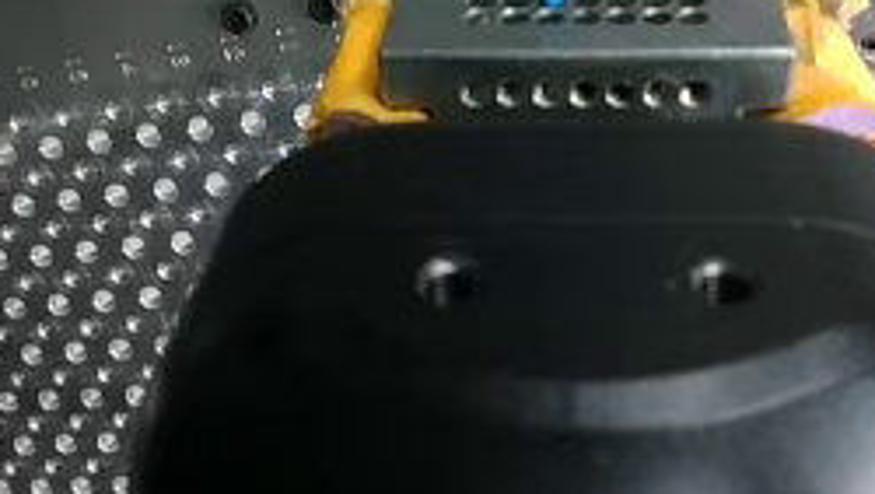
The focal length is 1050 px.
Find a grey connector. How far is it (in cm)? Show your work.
Location: (589, 75)
Opposite edges: (381, 46), (787, 32)
Apparent size = √((787 − 381)² + (46 − 32)²) = 406 px
Real size ≈ 4.7 cm
Depth = focal length × real size ÷ apparent size = 1050 × 4.7 ÷ 406 = 12.2 cm
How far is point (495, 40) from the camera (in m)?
0.121
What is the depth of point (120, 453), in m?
0.418
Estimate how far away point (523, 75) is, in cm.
12.0
